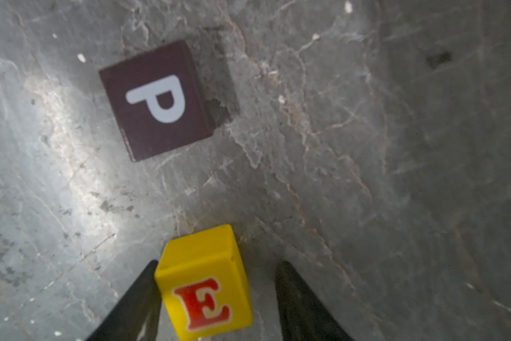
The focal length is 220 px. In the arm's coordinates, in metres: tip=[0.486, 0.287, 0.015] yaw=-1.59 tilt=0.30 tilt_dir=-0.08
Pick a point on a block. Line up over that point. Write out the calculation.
Block: at (200, 272)
Spot straight below the gripper: (224, 270)
Error right in the picture ≈ -0.008 m
Error up in the picture ≈ 0.013 m
Picture right, in the arm's axes = (cos(yaw), sin(yaw)) = (cos(-1.59), sin(-1.59)) = (-0.019, -1.000)
Picture up, in the arm's axes = (-sin(yaw), cos(yaw)) = (1.000, -0.019)
Move = error right * picture right + error up * picture up = -0.008 * (-0.019, -1.000) + 0.013 * (1.000, -0.019) = (0.013, 0.008) m
New position = tip + move = (0.486, 0.287) + (0.013, 0.008) = (0.499, 0.295) m
Distance to move = sqrt(0.013^2 + 0.008^2) = 0.015 m
Lined up before moving (within 0.02 m)? 0.015 < 0.02, so yes
